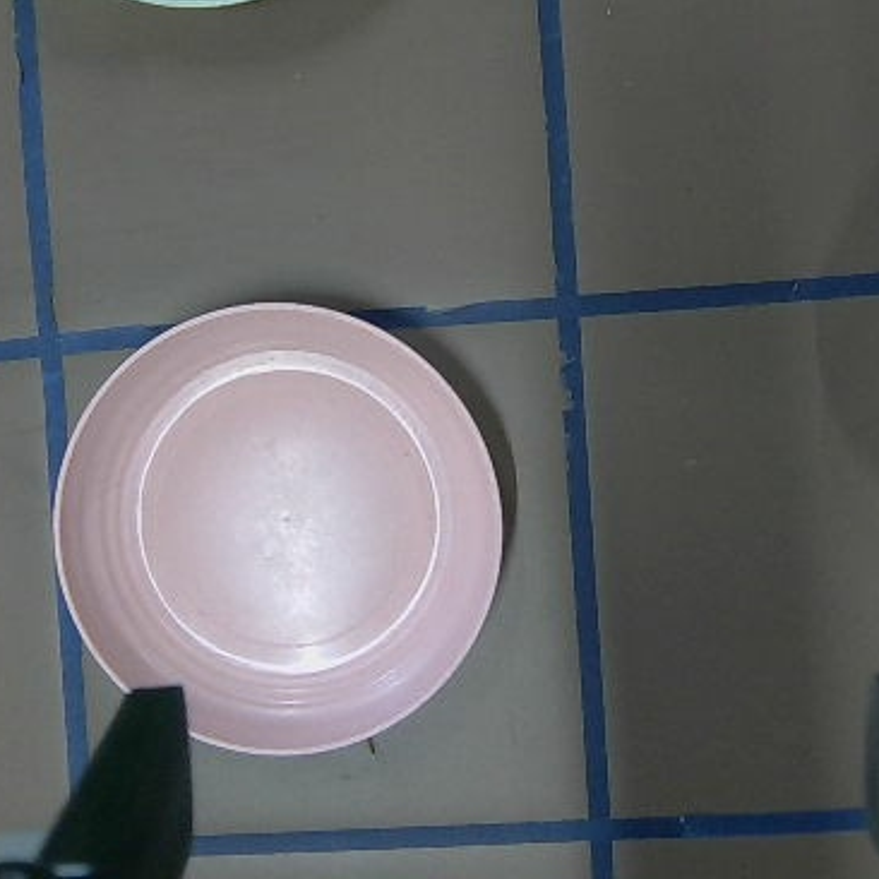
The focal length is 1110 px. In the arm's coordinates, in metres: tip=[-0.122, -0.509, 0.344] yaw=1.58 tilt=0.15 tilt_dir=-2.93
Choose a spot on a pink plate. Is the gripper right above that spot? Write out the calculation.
Pink plate: at (279, 527)
Spot straight below the gripper: (494, 464)
Error right in the image ~ -0.100 m
Error up in the image ~ -0.030 m
Image right, in the arm's axes = (cos(yaw), sin(yaw)) = (cos(1.58), sin(1.58)) = (-0.009, 1.000)
Image up, in the arm's axes = (-sin(yaw), cos(yaw)) = (-1.000, -0.009)
Move = error right * image right + error up * image up = -0.100 * (-0.009, 1.000) + (-0.030) * (-1.000, -0.009) = (0.031, -0.100) m
Target = tip + move = (-0.122, -0.509) + (0.031, -0.100) = (-0.091, -0.609) m
Distance to move = sqrt(0.031**2 + (-0.100)**2) = 0.105 m
Lined up (within 0.02 m)? 0.105 >= 0.02, so no
